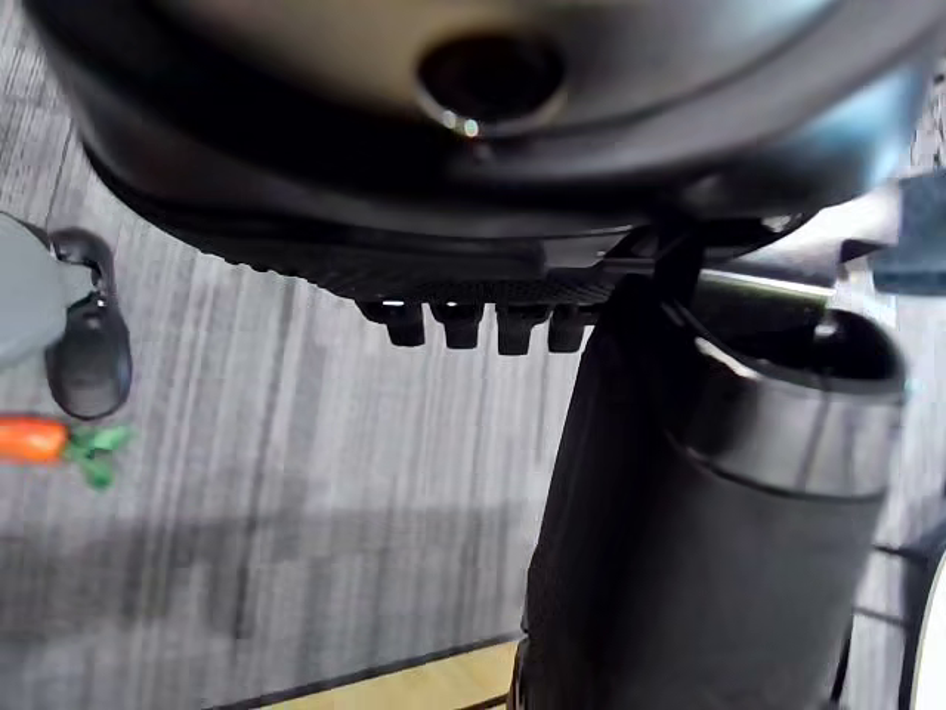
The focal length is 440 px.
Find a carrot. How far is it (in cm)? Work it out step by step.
Pixel: (42, 440)
Endpoints: (35, 414), (35, 463)
Span in pixels = 463 - 414 = 49 px
Actual span ~ 5.2 cm
Depth = focal length * actual span / span in pixels = 440 * 5.2 / 49 = 46.7 cm
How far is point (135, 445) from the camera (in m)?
0.504
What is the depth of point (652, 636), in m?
0.055
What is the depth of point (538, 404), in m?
0.810
